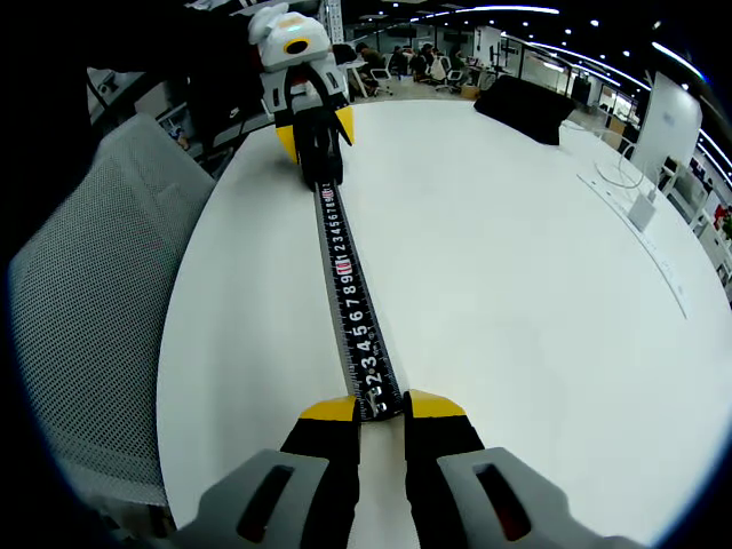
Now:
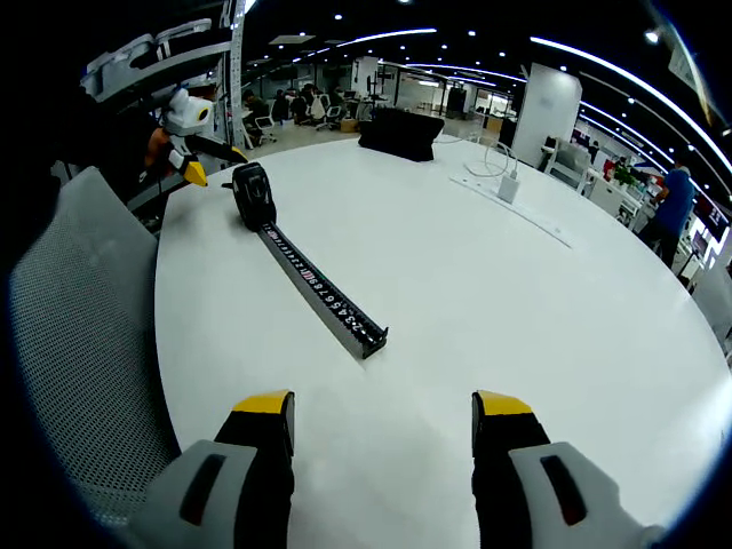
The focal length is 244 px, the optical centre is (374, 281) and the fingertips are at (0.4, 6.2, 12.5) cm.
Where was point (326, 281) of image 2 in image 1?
[360, 277]
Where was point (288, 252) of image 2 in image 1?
[336, 223]
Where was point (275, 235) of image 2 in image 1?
[330, 195]
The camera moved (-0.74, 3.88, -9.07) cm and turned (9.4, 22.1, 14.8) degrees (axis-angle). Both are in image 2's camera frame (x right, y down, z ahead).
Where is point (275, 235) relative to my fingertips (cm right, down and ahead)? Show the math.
In image 1: (330, 195)
Lens distortion: too large to triangulate
Estimated depth ~ 28.6 cm
Right of the camera ~ -12.6 cm
Down from the camera ~ -5.9 cm
From the fingertips = (right, down, depth) - fingertips = (-12.6, -5.9, 28.6) - (0.4, 6.2, 12.5) = (-13.0, -12.1, 16.1) cm
Between the fingers? no
